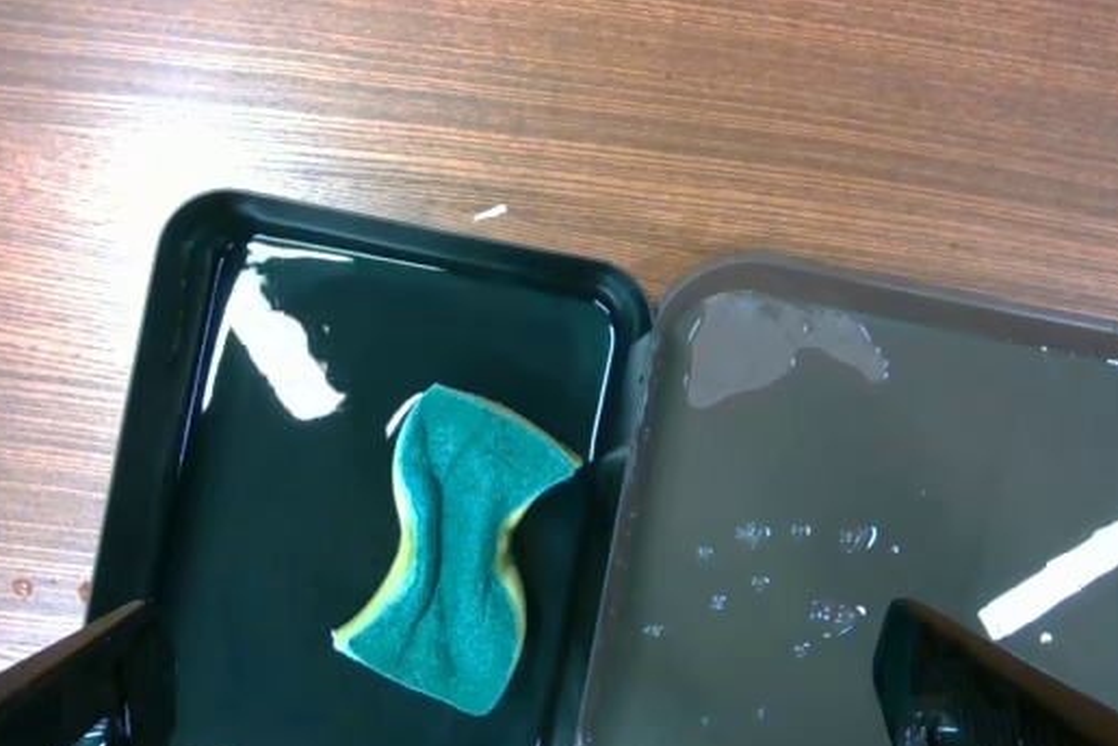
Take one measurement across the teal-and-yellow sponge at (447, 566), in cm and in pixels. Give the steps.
Actual size ≈ 11.6 cm
Opposite edges: (410, 689), (499, 403)
Size in pixels = √((499 - 410)² + (689 - 403)²) = 300 px
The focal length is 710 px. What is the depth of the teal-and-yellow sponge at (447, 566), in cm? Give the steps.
Distance from the camera = focal length × actual size / size in pixels = 710 × 11.6 / 300 = 27.5 cm
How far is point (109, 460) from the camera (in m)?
0.296
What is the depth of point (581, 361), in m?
0.301
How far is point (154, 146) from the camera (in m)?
0.300
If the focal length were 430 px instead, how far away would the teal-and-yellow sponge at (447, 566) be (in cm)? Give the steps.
Distance from the camera = focal length × actual size / size in pixels = 430 × 11.6 / 300 = 16.6 cm
